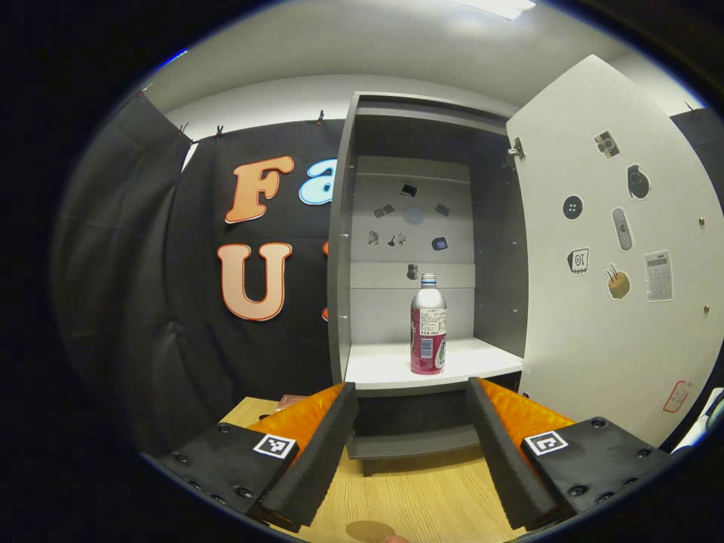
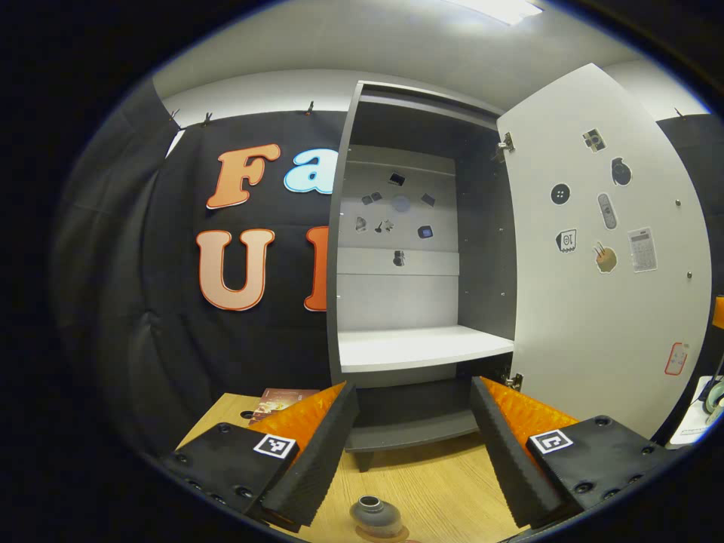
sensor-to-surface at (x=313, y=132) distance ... 827mm
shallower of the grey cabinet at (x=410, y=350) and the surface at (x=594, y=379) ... the surface at (x=594, y=379)
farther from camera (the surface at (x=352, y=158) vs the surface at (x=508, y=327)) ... the surface at (x=352, y=158)
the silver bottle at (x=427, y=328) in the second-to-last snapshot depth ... 382mm
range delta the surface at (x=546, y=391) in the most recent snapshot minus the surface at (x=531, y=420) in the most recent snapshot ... 205mm
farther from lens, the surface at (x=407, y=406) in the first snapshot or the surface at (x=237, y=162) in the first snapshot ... the surface at (x=237, y=162) in the first snapshot
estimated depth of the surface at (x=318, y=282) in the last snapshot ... 774mm
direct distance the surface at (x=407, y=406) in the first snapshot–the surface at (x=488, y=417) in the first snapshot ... 580mm
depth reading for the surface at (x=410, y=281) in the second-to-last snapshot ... 630mm
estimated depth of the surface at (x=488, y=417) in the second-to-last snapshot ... 84mm
